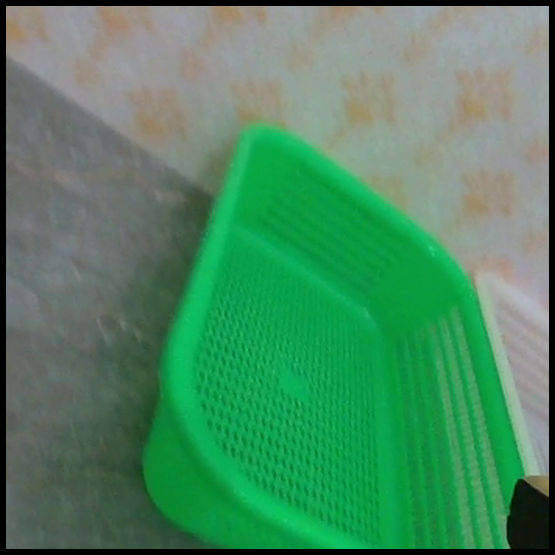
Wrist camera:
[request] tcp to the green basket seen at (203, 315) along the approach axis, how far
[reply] 207mm
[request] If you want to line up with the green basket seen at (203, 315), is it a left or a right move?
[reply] left
